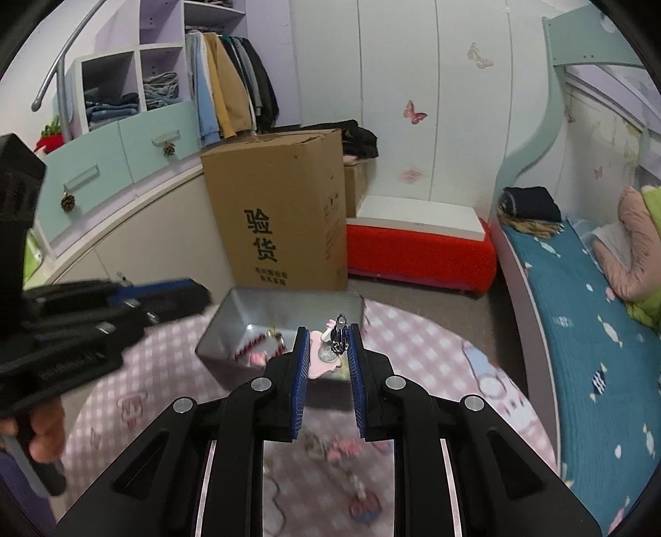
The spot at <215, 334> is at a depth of 9.2 inches.
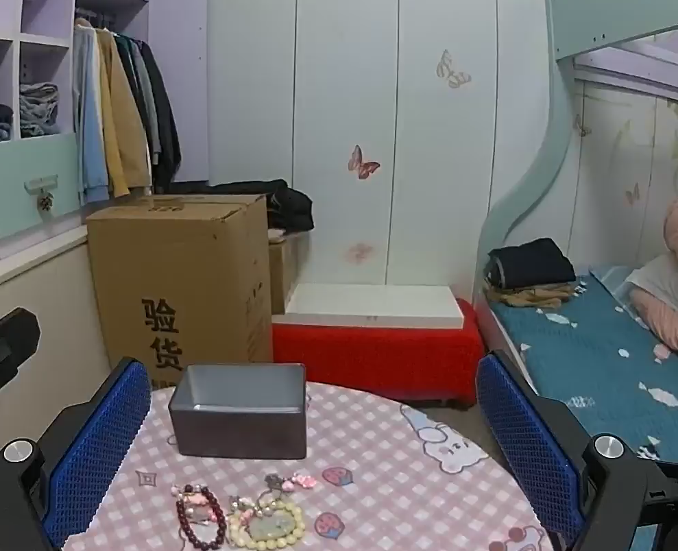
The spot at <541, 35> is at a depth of 54.7 inches.
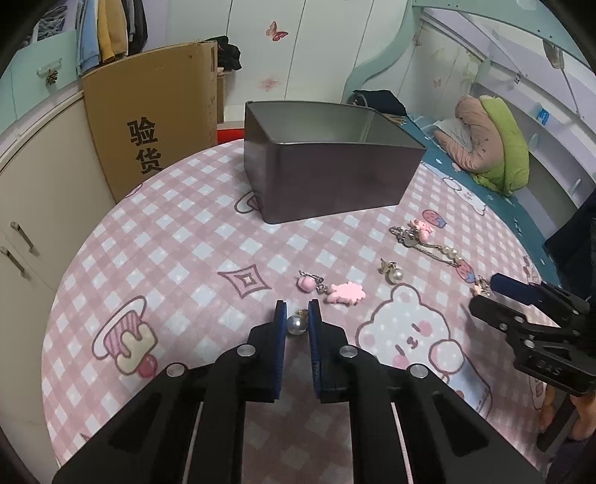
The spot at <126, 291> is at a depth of 4.8 inches.
